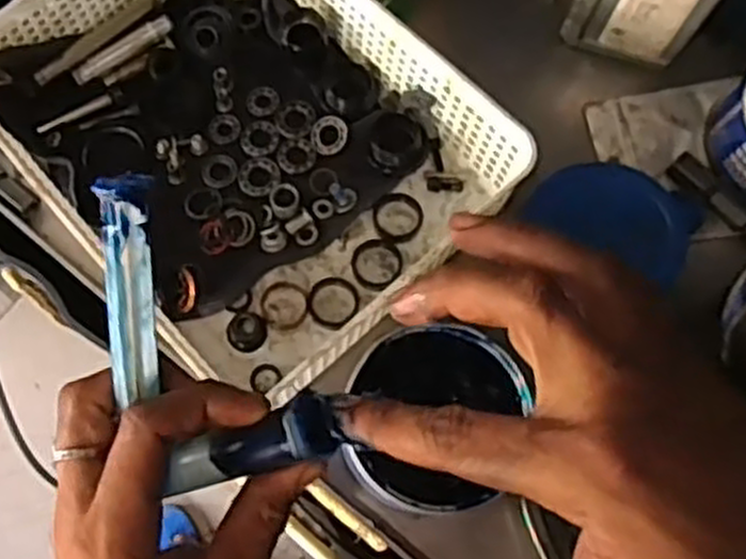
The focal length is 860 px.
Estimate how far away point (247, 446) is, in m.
0.311
